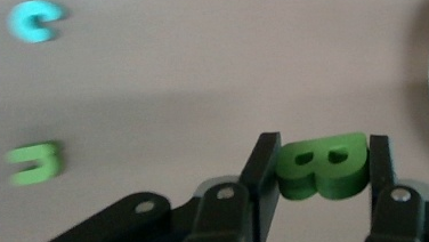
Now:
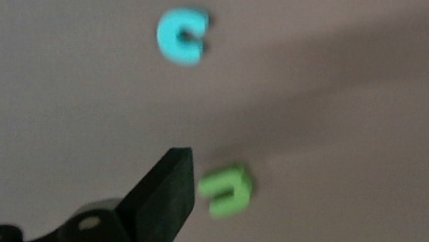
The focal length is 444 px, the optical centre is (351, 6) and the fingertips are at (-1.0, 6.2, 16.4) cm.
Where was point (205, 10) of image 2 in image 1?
[59, 5]
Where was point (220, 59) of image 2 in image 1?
[62, 45]
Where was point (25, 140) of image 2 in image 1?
out of view
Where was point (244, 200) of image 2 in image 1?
[45, 175]
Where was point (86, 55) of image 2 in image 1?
out of view
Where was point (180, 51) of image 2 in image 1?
[26, 32]
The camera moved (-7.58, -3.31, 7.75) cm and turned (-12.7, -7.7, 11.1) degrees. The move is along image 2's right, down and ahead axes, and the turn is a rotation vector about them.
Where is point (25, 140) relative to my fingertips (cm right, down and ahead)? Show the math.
Same point in image 1: out of view, so can't triangulate
Depth ~ 22.4 cm
Right of the camera ~ -16.7 cm
Down from the camera ~ 6.9 cm
Offset = (right, down, depth) - fingertips = (-16.7, 6.9, 22.4) - (-1.0, 6.2, 16.4) = (-15.7, 0.7, 6.0) cm
If I closed now, would that point be between the fingertips? no
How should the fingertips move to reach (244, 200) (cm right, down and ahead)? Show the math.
Same point in image 1: (45, 175)
Lens distortion: small
Without the rotation = (45, 175) rotated by (12.7, 7.7, -11.1) degrees = (165, 104)
Parallax in y = 104 - 200 = -96 px
Pixels from centre = 104 - 6 = 98 px
Depth = (focal length * move down - pixels from centre * move ahead) / parallax = (444 * (-3.31) - 98 * 7.75) / (-96) = (-1469.64 - 759.5) / (-96) = -2229.14 / (-96) = 23.2 cm
Right of the camera = (x - centre x) * depth / focal length = (244 - 351) * 23.2 / 444 = -5.6 cm
Down from the camera = (y - centre y) * depth / focal length = (200 - 6) * 23.2 / 444 = 10.1 cm
Offset = (right, down, depth) - fingertips = (-5.6, 10.1, 23.2) - (-1.0, 6.2, 16.4) = (-4.6, 3.9, 6.8) cm
If I closed now, would that point be between the fingertips? no
